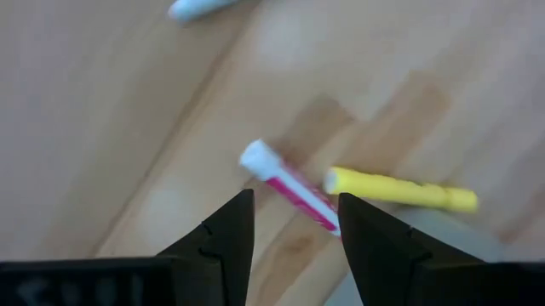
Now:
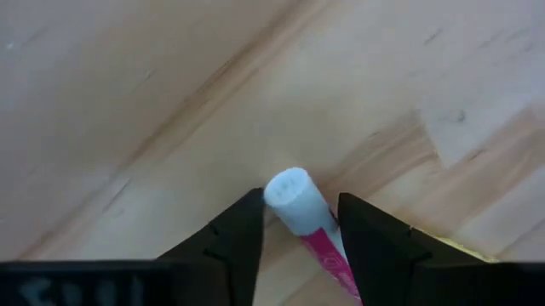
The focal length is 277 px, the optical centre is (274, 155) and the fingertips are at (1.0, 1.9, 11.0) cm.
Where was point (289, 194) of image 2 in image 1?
[257, 158]
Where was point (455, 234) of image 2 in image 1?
[393, 172]
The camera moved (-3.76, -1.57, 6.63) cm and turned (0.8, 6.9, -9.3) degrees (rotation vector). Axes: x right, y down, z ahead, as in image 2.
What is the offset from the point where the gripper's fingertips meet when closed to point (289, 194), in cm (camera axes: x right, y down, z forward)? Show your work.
Match in image 1: (257, 158)
Lens distortion: small
Corrected for the turn = (257, 158) rotated by (-0.8, -6.9, 9.3) degrees = (223, 156)
Parallax in x = 223 - 289 = -66 px
Pixels from centre = 223 - 274 = -51 px
Depth = (focal length * move right - pixels from centre * move ahead) / parallax = (277 * (-3.76) - (-51) * 6.63) / (-66) = (-1041.52 - (-338.13)) / (-66) = -703.39 / (-66) = 10.7 cm
Right of the camera = (x - centre x) * depth / focal length = (289 - 274) * 10.7 / 277 = 0.6 cm
Down from the camera = (y - centre y) * depth / focal length = (194 - 155) * 10.7 / 277 = 1.5 cm
Offset = (right, down, depth) - fingertips = (0.6, 1.5, 10.7) - (1.0, 1.9, 11.0) = (-0.4, -0.4, -0.3) cm
If I closed now, would that point be between the fingertips? yes
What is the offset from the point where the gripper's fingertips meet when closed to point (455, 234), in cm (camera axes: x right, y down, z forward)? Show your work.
Match in image 1: (393, 172)
Lens distortion: small
Corrected for the turn = (393, 172) rotated by (-0.8, -6.9, 9.3) degrees = (351, 191)
Parallax in x = 351 - 455 = -104 px
Pixels from centre = 351 - 274 = 77 px
Depth = (focal length * move right - pixels from centre * move ahead) / parallax = (277 * (-3.76) - 77 * 6.63) / (-104) = (-1041.52 - 510.51) / (-104) = -1552.03 / (-104) = 14.9 cm
Right of the camera = (x - centre x) * depth / focal length = (455 - 274) * 14.9 / 277 = 9.7 cm
Down from the camera = (y - centre y) * depth / focal length = (234 - 155) * 14.9 / 277 = 4.2 cm
Offset = (right, down, depth) - fingertips = (9.7, 4.2, 14.9) - (1.0, 1.9, 11.0) = (8.7, 2.3, 3.9) cm
If I closed now, would that point be between the fingertips? no
